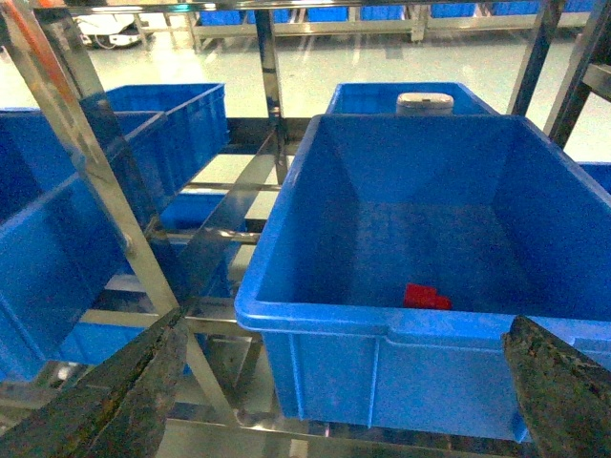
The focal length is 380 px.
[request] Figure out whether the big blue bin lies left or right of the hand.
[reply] For the big blue bin, it's right.
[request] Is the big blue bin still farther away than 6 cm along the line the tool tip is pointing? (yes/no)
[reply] yes
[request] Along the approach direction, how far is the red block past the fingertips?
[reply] Roughly 29.3 cm.
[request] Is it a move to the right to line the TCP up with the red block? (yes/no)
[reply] yes
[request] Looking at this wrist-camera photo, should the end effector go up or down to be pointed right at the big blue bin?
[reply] Head down to aim at the big blue bin.
